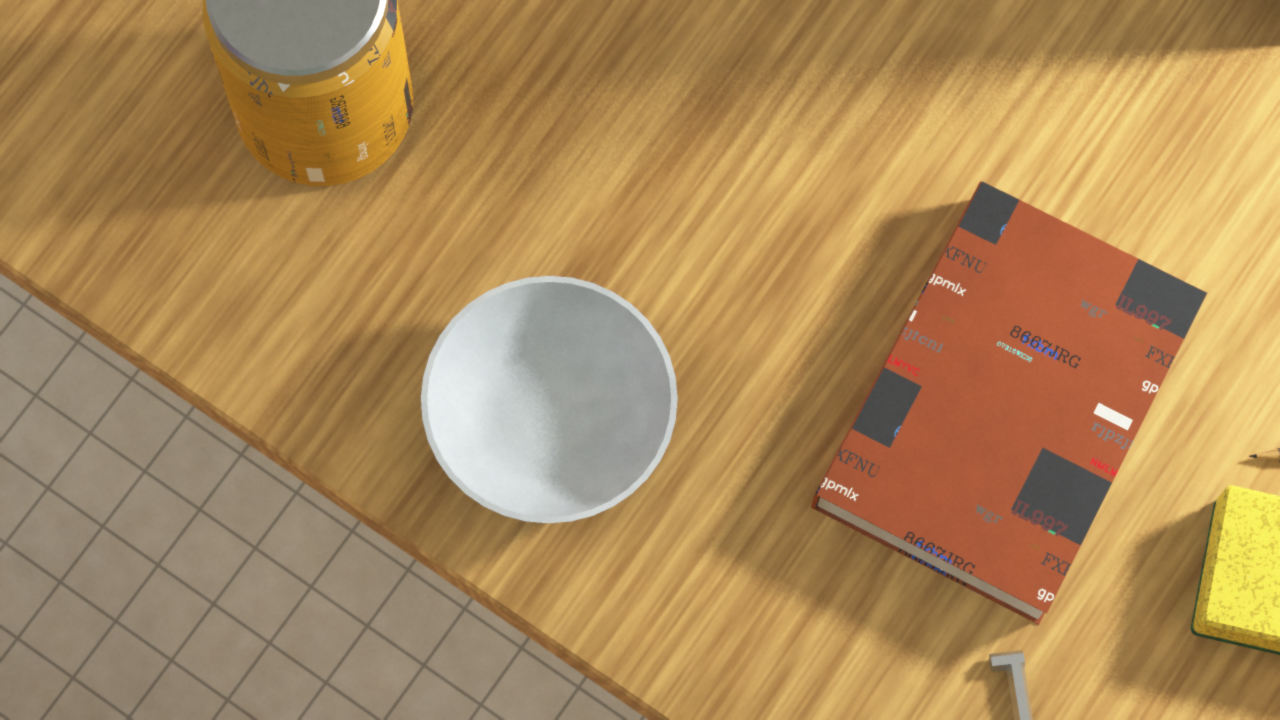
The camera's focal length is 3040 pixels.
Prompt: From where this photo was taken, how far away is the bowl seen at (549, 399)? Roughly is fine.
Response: 1.5 m

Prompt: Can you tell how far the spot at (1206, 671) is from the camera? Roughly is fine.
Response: 1.4 m

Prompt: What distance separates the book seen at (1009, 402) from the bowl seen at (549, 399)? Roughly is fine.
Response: 0.2 m

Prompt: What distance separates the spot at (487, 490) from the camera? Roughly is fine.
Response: 1.4 m

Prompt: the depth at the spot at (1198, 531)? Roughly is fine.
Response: 1.5 m

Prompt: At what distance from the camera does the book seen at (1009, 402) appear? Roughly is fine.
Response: 1.4 m

